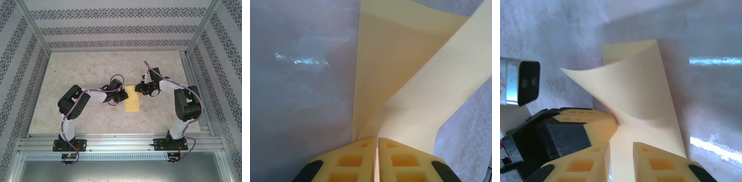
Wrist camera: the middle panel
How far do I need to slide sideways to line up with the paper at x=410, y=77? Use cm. Best guess: 2.2 centimeters right.
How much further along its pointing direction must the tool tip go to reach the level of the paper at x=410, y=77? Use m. The paper at x=410, y=77 is 0.027 meters ahead.
